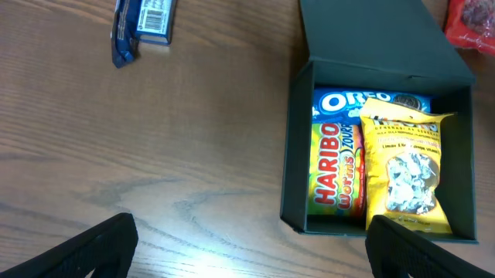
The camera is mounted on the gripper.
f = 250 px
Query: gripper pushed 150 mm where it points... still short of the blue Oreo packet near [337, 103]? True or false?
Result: True
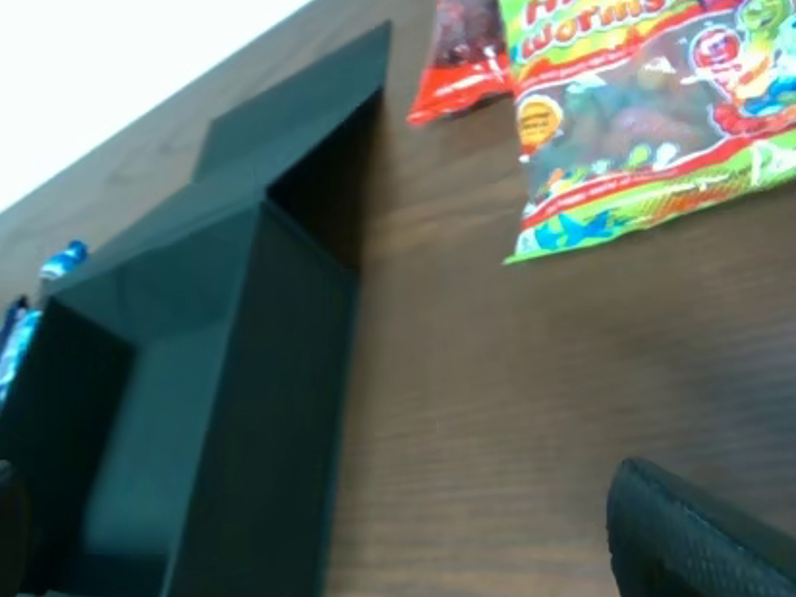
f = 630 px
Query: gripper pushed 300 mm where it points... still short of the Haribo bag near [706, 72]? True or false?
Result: False
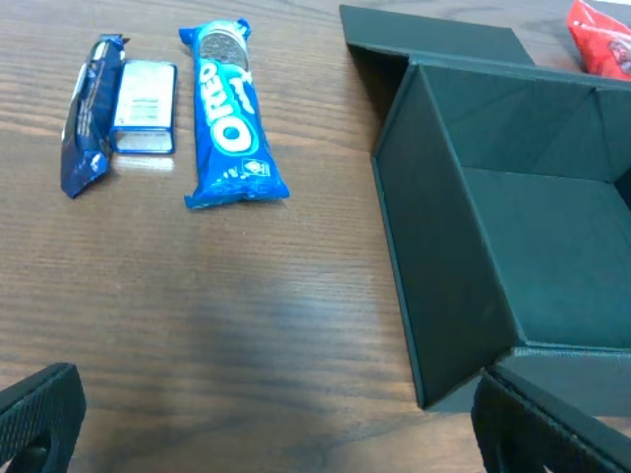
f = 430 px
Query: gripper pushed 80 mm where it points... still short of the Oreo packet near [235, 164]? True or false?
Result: True
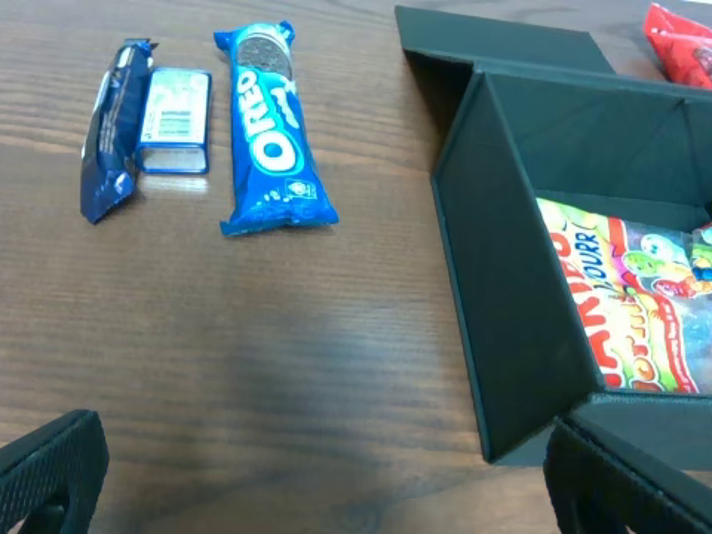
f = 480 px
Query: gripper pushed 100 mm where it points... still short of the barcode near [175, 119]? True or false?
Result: True
